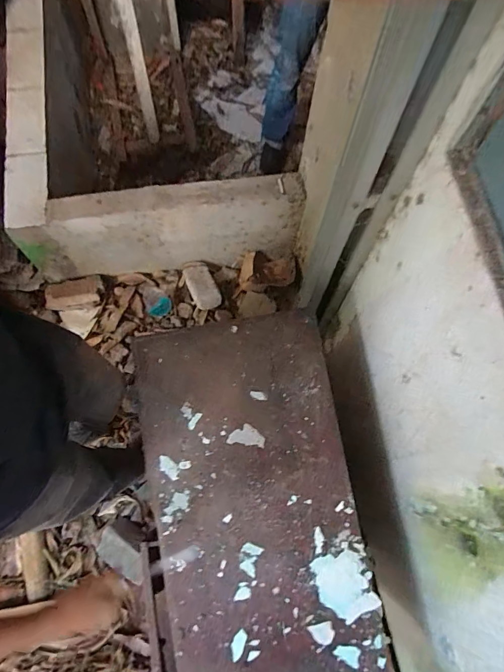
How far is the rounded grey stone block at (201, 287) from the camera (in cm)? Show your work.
Edge pixels: (190, 263), (213, 310)
Physical size ≈ 21.7 cm
Size in pixels = √((213 - 190)² + (310 - 263)²) = 52 px
Focal length ≈ 380 px
Distance from the camera = focal length × physical size / size in pixels = 380 × 21.7 / 52 = 158.6 cm
